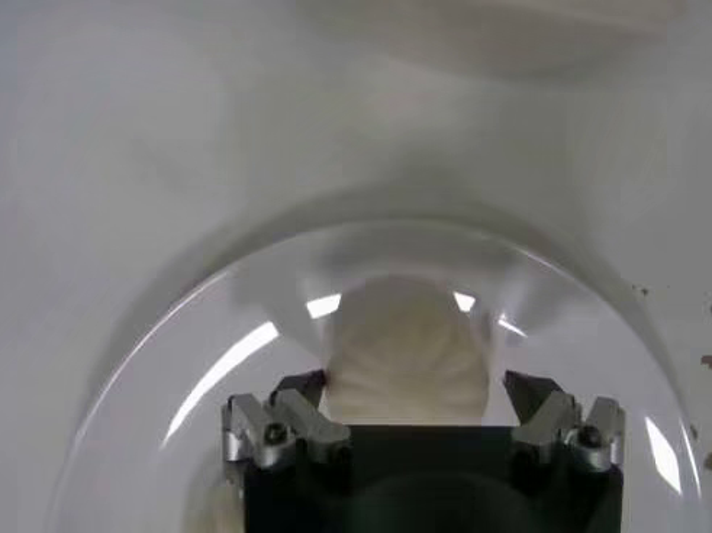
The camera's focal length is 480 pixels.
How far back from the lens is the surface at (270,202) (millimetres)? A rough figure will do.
249 mm
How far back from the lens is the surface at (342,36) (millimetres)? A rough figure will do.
250 mm
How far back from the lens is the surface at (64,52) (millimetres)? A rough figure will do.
249 mm
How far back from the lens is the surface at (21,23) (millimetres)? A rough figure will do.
249 mm
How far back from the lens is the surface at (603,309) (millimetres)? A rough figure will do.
230 mm
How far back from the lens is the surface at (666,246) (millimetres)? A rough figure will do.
253 mm
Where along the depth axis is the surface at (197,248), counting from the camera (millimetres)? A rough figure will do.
248 mm
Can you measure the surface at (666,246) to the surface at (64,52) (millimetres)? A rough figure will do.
334 mm
